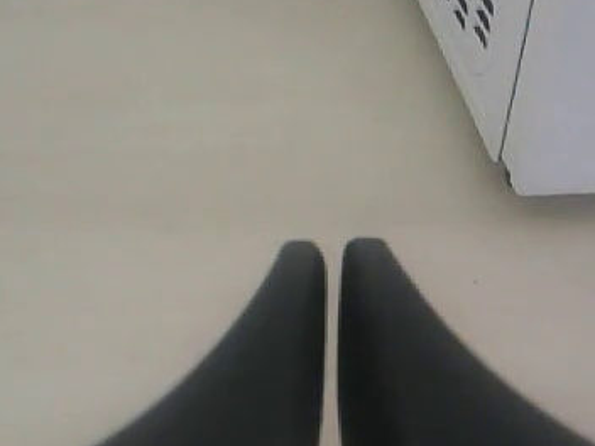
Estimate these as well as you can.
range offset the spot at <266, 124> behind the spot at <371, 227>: 6.7 cm.
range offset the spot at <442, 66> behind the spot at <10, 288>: 15.9 cm.
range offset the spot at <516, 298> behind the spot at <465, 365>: 29.0 cm.
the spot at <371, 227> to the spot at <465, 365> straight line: 32.7 cm.
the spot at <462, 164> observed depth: 45.1 cm.
